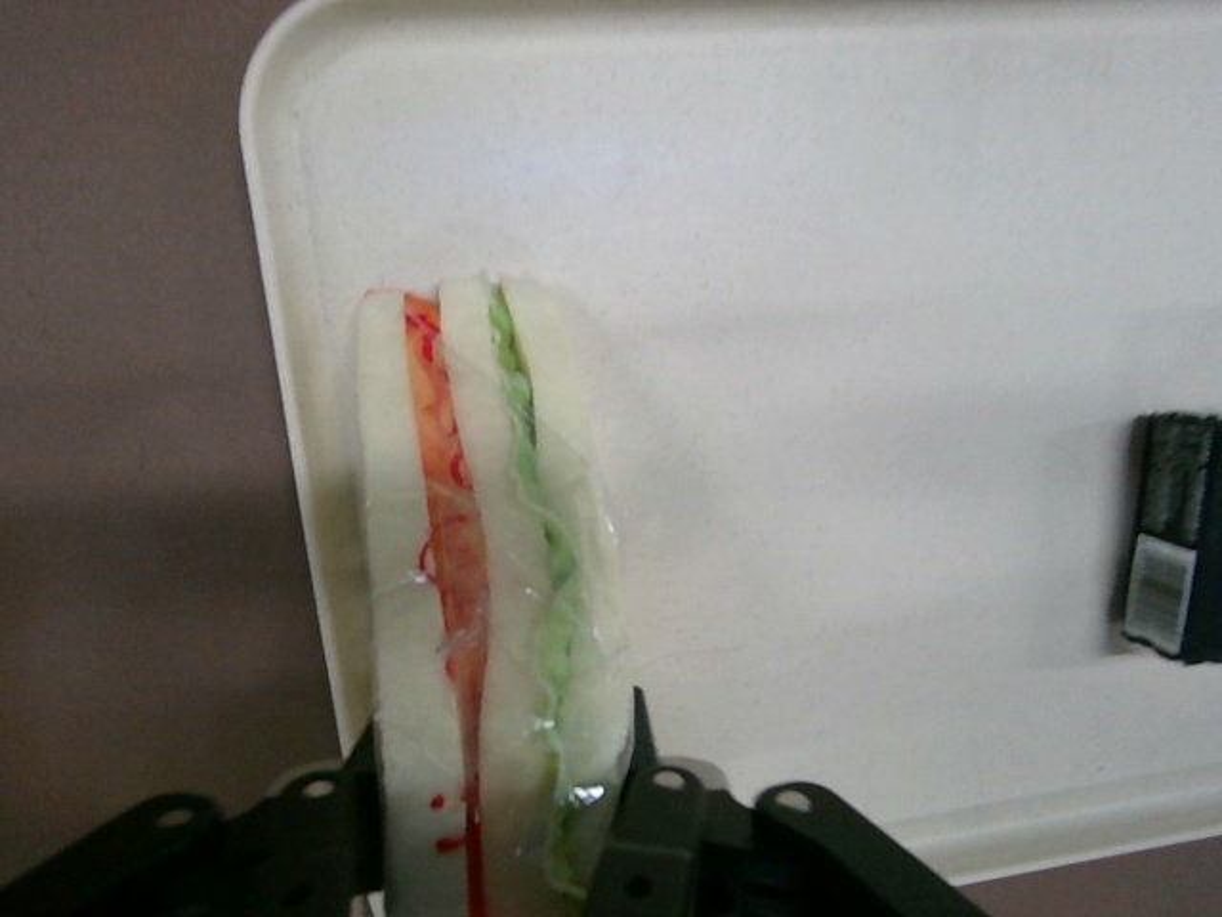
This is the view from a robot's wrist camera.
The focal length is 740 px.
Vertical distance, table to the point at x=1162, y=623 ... 2.1 centimetres
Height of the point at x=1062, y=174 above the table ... 0.0 centimetres
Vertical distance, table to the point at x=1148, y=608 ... 1.6 centimetres
